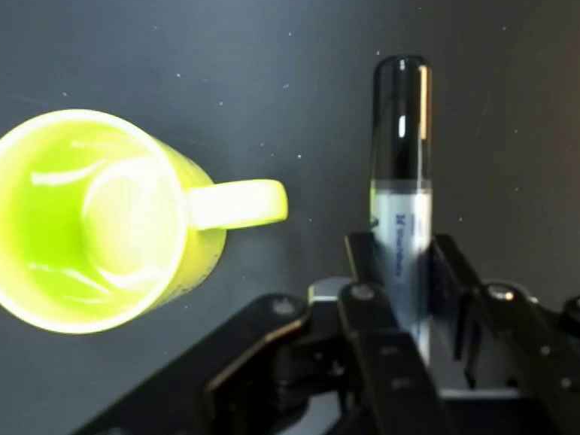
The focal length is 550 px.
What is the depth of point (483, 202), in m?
0.303
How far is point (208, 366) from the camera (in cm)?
10.1
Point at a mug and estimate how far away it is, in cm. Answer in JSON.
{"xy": [76, 229], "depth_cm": 29.1}
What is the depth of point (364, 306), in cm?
12.3
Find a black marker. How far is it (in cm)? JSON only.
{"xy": [400, 129], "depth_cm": 16.1}
